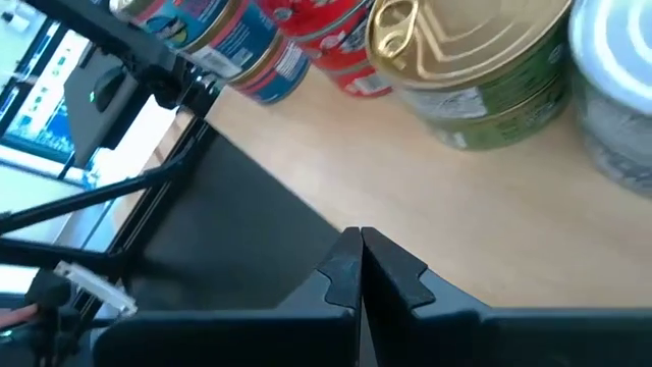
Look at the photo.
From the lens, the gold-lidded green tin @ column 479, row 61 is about 123 millimeters away.
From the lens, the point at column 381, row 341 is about 79 millimeters away.
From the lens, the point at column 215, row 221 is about 532 millimeters away.
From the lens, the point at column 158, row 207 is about 636 millimeters away.
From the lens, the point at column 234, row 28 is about 231 millimeters away.
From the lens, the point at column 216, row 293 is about 474 millimeters away.
